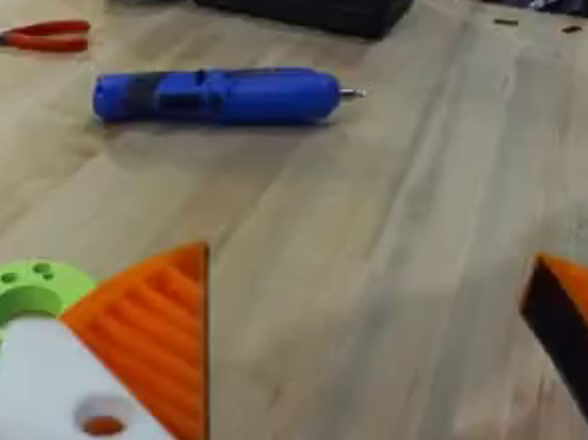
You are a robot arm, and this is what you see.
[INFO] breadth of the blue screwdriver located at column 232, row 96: 44mm
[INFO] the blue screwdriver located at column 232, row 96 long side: 234mm
